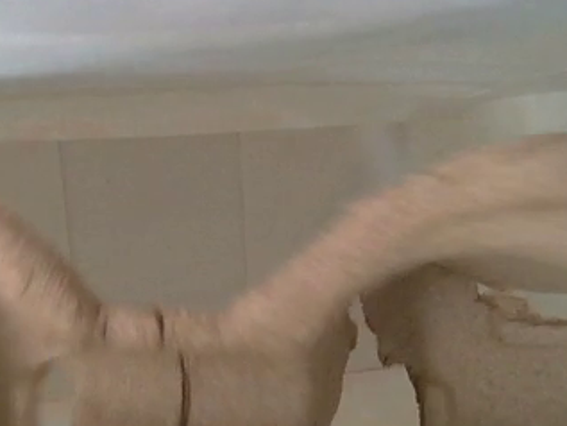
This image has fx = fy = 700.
Q: Which one is farther, camera-wise: the spot at x=494, y=253 or the spot at x=15, y=149?
A: The more distant is the spot at x=15, y=149.
Q: Which one is farther, camera-wise: the spot at x=74, y=160 or the spot at x=505, y=163?
A: The more distant is the spot at x=74, y=160.
Q: Which one is farther, camera-wise: the spot at x=358, y=127 or the spot at x=172, y=403?
A: The more distant is the spot at x=358, y=127.
Q: Estimate depth: the spot at x=206, y=93. Give it in inches. No need to be exact.
A: Estimated at 12 inches.
Q: Measure the straight-line distance from the spot at x=358, y=127 to the spot at x=172, y=403. Give it in inches. No need to be exact.
A: It comes to 9 inches.
